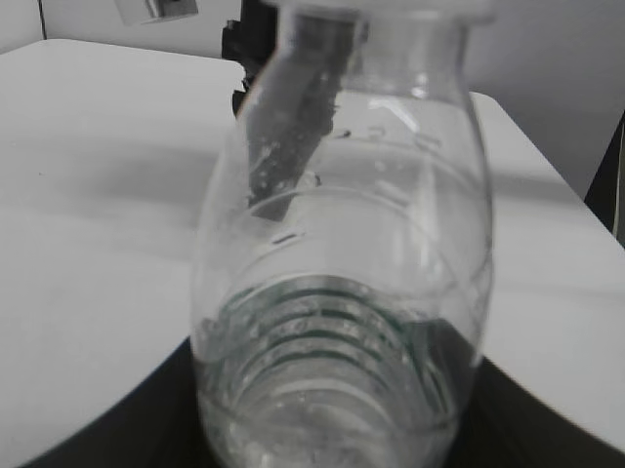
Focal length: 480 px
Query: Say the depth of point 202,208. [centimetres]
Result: ~33.1 cm
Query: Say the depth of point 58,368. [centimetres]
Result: ~20.4 cm
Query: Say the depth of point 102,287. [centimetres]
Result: ~25.2 cm
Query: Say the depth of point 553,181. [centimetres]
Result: ~43.2 cm
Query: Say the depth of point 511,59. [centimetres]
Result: ~65.3 cm
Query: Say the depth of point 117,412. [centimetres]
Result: ~8.1 cm
